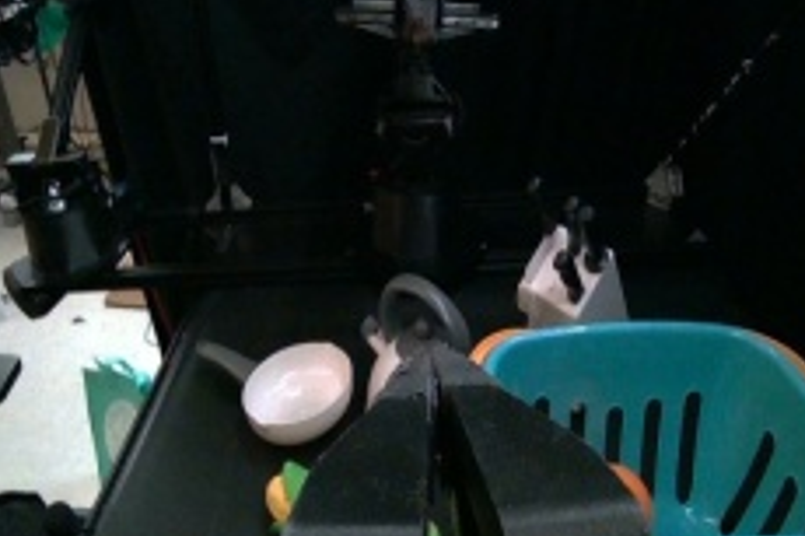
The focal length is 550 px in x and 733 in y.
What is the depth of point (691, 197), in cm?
86.4
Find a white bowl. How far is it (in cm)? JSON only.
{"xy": [302, 394], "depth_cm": 60.6}
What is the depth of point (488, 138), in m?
0.929
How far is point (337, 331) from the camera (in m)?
0.718
